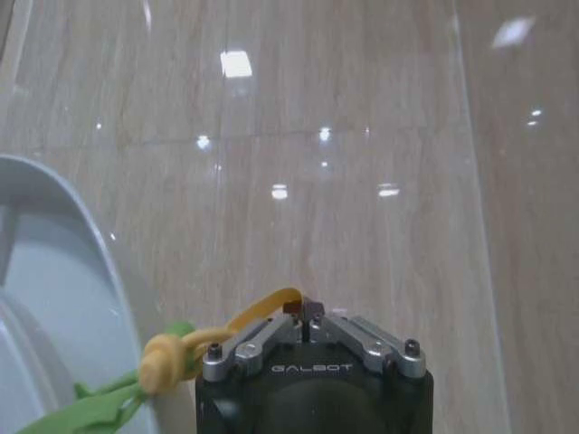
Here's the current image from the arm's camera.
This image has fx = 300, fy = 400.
Work out how far pixel (498, 405) is from the camera's viewpoint. Tell me briefly.
The depth is 54.0 cm.

depth from camera for pixel (461, 362)
Tell me briefly.
Estimated at 55.9 cm.

What is the direct line distance between pixel (461, 362) and pixel (475, 382)? Tell me briefly.
Somewhere around 3.5 cm.

Give the 3D distance separating pixel (498, 405) and pixel (493, 406). Tell me briefly.
The distance is about 1.0 cm.

